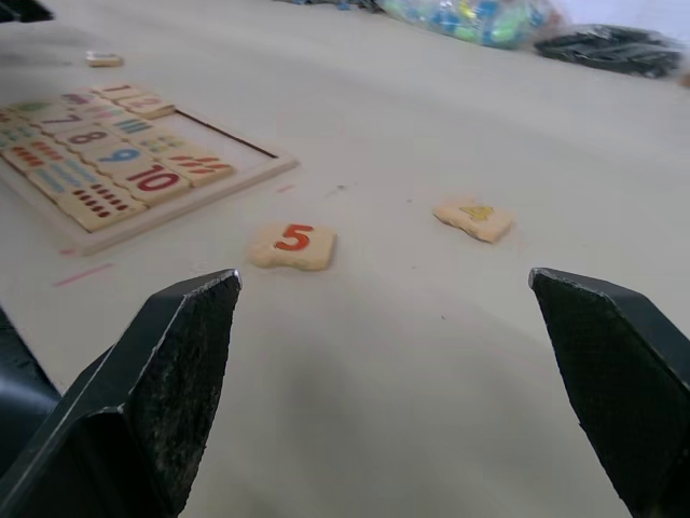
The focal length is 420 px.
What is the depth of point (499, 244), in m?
0.205
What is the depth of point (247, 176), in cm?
24.1
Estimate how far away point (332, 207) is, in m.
0.222
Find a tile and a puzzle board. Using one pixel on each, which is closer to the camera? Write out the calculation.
Tile: at (303, 247), depth: about 18.8 cm
Puzzle board: at (111, 166), depth: about 23.1 cm
Comparison: 18.8 < 23.1
Answer: tile
